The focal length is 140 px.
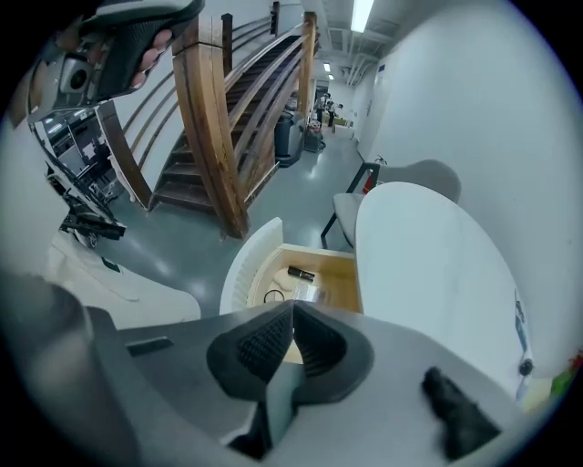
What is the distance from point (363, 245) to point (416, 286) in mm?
86

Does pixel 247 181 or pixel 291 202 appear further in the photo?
pixel 291 202

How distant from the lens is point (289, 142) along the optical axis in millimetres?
1618

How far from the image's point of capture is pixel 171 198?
3.793 ft

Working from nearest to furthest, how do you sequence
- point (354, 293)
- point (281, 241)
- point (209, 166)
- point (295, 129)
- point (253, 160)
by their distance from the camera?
point (281, 241) < point (354, 293) < point (209, 166) < point (253, 160) < point (295, 129)

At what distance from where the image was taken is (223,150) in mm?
576

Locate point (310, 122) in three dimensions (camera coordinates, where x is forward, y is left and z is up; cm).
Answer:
(216.5, -26.0, 205.6)

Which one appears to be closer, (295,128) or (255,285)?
(255,285)

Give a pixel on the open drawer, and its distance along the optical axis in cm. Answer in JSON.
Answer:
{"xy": [342, 265], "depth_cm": 32.6}

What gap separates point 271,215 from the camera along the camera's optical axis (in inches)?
49.66

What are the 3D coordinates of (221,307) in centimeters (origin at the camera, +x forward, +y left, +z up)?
(15.8, 10.0, -10.1)

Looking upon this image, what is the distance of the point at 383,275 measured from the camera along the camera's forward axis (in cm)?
13.7

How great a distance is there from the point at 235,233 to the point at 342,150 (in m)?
2.874

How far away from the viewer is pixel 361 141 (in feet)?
8.208

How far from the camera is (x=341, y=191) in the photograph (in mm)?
1604

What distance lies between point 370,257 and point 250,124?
3.645 feet

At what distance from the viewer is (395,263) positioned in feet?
0.485

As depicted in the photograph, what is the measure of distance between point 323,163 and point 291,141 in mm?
669
